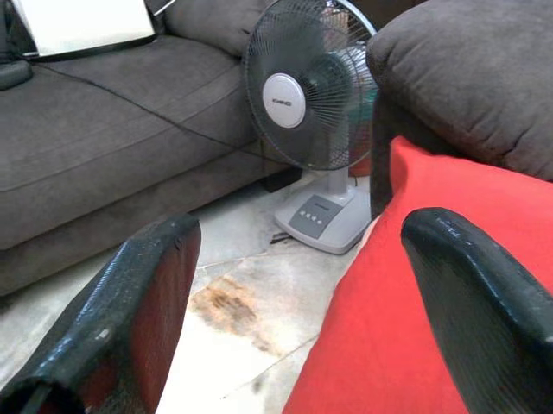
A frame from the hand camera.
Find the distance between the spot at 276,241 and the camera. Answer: 898 mm
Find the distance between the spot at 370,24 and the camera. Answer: 551 mm
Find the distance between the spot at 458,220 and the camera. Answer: 87 mm
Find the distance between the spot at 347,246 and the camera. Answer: 825 mm
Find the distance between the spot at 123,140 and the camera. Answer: 690 mm
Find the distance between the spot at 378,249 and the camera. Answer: 385 mm
